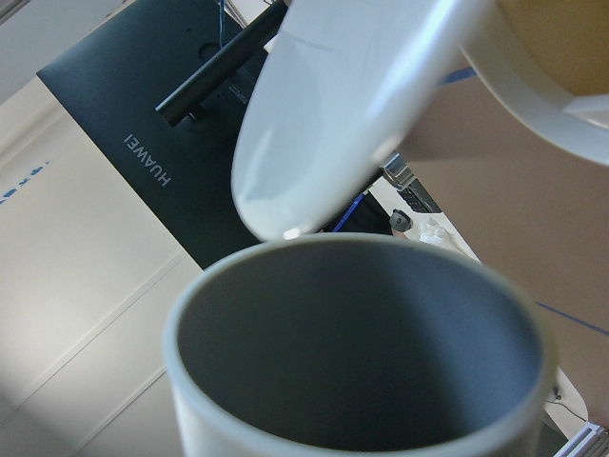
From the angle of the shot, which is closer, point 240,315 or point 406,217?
point 240,315

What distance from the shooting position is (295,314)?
140mm

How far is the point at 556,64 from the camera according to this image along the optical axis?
0.16 meters

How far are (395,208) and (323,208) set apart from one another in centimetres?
110.9

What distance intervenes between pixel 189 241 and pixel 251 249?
0.58 meters

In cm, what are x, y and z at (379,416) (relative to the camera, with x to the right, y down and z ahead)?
(2.5, 6.5, 15.0)

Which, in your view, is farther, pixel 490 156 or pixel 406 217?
pixel 406 217

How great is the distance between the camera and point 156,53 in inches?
29.09

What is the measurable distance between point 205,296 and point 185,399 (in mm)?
32

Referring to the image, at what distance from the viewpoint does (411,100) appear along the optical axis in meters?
0.18

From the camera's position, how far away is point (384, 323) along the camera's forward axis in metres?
0.14

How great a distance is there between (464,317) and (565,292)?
1.793 feet

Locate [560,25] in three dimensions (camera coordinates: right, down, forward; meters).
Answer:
(0.094, -0.074, 0.161)

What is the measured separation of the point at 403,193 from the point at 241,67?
0.56 m

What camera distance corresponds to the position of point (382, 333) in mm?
144

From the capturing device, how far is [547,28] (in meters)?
0.16

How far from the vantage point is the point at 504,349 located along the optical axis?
0.12 m

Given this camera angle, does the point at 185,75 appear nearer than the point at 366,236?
No

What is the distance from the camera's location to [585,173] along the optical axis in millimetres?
377

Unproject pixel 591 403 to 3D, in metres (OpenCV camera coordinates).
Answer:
(0.552, 0.341, 0.847)

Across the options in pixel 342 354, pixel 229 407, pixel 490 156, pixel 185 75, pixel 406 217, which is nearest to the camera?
pixel 229 407

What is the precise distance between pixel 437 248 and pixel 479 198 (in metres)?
0.49

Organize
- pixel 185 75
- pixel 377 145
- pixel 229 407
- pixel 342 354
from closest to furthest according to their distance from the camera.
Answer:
pixel 229 407 → pixel 342 354 → pixel 377 145 → pixel 185 75
